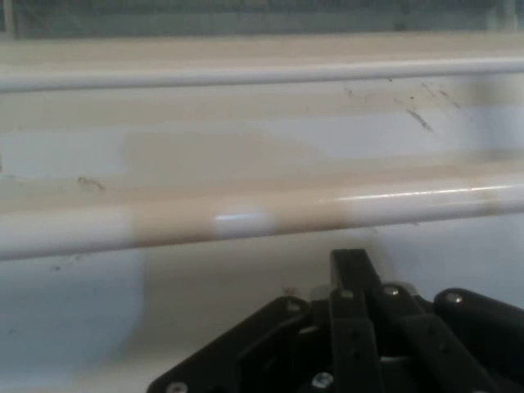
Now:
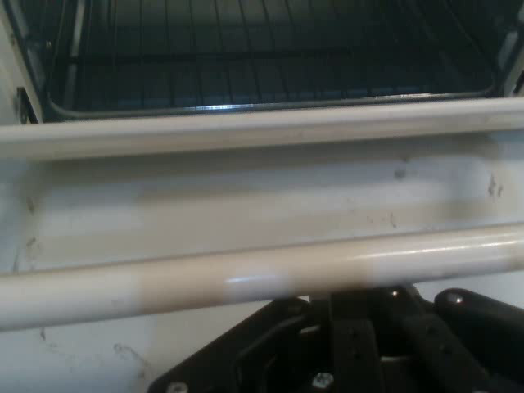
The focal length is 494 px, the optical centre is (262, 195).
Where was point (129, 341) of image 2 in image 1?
[95, 175]
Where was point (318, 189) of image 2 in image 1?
[309, 37]
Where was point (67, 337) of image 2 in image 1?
[26, 169]
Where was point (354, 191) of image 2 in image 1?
[349, 40]
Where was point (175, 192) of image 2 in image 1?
[148, 32]
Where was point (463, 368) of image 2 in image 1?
on the gripper
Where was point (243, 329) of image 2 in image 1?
on the gripper
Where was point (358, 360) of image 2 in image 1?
on the gripper
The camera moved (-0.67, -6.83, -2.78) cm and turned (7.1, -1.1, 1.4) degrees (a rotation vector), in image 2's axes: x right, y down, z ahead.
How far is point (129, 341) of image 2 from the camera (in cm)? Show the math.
Same point in image 1: (95, 175)
Lens distortion: small
With the camera's turn undone = (95, 175) rotated by (-7.1, 1.1, -1.4) degrees = (105, 240)
Disparity in y = 240 - 341 = -101 px
Pixels from centre = 240 - 195 = 45 px
Depth = (focal length × move down - pixels from centre × move ahead) / disparity = (494 × (-6.83) - 45 × (-2.78)) / (-101) = (-3374.02 - (-125.1)) / (-101) = -3248.92 / (-101) = 32.2 cm
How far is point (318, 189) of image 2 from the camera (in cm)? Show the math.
Same point in image 1: (309, 37)
Lens distortion: small
With the camera's turn undone = (309, 37) rotated by (-7.1, 1.1, -1.4) degrees = (314, 101)
Disparity in y = 101 - 189 = -88 px
Pixels from centre = 101 - 195 = -94 px
Depth = (focal length × move down - pixels from centre × move ahead) / disparity = (494 × (-6.83) - (-94) × (-2.78)) / (-88) = (-3374.02 - 261.32) / (-88) = -3635.34 / (-88) = 41.3 cm
